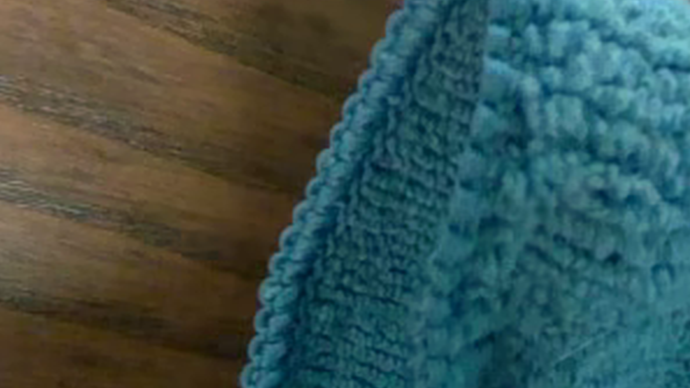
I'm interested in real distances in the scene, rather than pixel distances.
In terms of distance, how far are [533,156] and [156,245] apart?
1.62 inches

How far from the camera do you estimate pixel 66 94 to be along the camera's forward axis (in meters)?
0.083

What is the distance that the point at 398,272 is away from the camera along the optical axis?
8.2cm

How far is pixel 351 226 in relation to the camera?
84 mm

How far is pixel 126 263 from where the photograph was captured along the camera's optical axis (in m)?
0.084

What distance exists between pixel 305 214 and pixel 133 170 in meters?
0.018

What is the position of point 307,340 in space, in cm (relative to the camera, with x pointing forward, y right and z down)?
(8.4, -0.4, 1.6)

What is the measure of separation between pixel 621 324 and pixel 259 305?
0.138ft

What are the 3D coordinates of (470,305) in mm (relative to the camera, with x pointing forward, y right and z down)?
(81, 14, 12)

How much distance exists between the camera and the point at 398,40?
8.4 cm

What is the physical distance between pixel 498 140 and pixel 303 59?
0.024 m

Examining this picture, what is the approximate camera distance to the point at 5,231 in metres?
0.082

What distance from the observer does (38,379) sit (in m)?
0.082

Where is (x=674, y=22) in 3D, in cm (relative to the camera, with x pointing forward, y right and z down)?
(8.3, 3.7, -2.0)

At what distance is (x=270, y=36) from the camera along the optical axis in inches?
3.46

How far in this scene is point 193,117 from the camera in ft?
0.283

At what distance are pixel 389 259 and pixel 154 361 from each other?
0.028 m
